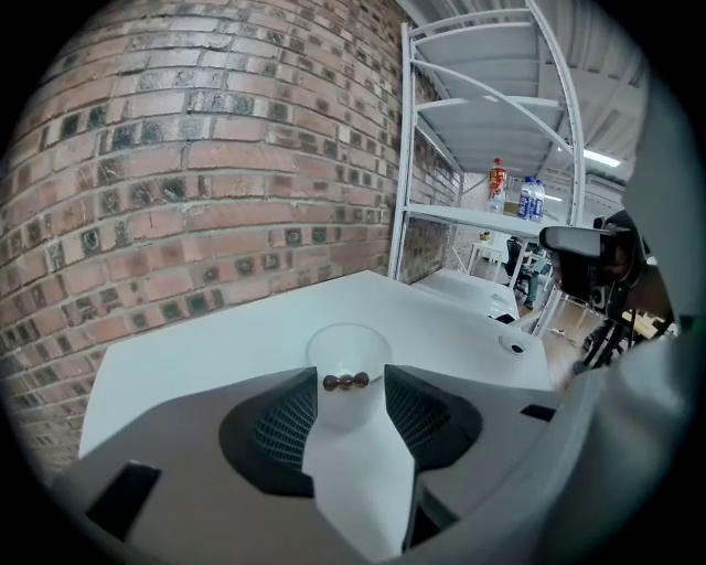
I need to know which of point (268, 168) and point (321, 153) is farther from the camera. Tell me briefly.
Of the pair point (268, 168) and point (321, 153), the one farther out is point (321, 153).
I need to know which of point (359, 137) and point (431, 362) is farther from the camera. Tell me briefly.
Of the pair point (359, 137) and point (431, 362), the one farther out is point (359, 137).
I need to know which of point (468, 234) and point (485, 222) is farther from the camera. Tell me briefly.
Of the pair point (468, 234) and point (485, 222), the one farther out is point (468, 234).
distance camera point (328, 307)
Tell me briefly.
The depth of point (328, 307) is 39.0 centimetres.
Straight-line distance, point (328, 307) to point (359, 137)? Tell me briefly.
The real-world distance between point (328, 307) and point (359, 137) is approximately 52.7 centimetres.
Could you tell me how far apart point (431, 362) and point (321, 153) really are? Tell me briefly.
The real-world distance between point (431, 362) and point (321, 153) is approximately 53.9 centimetres.
Point (485, 222) from point (268, 168), distance? Tell me briefly.
The distance separating point (485, 222) and point (268, 168) is roughly 60.6 centimetres.
